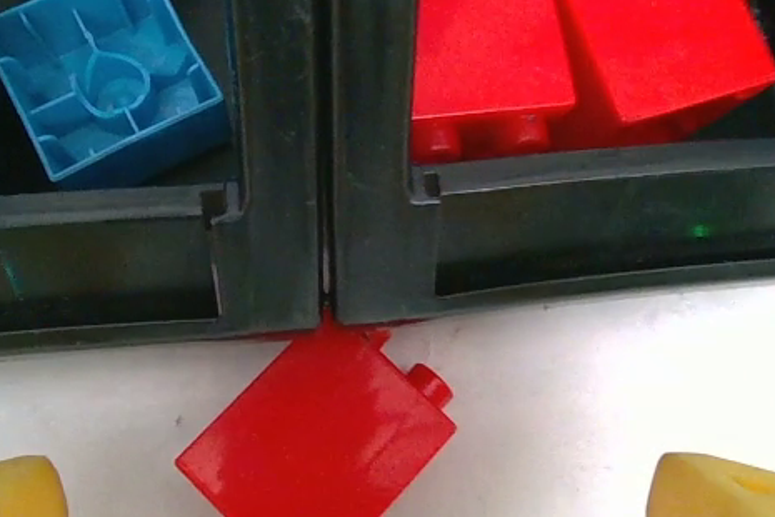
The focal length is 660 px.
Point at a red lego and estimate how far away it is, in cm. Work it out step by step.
Position in the image: (317, 456)
Edge pixels: (258, 377), (389, 506)
Size in the image = sqrt((389 - 258)^2 + (506 - 377)^2) = 184 px
True size ≈ 3.1 cm
Depth = focal length * true size / size in the image = 660 * 3.1 / 184 = 11.1 cm
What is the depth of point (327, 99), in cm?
7.7
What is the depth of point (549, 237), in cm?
9.8
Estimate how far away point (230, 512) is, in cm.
10.8
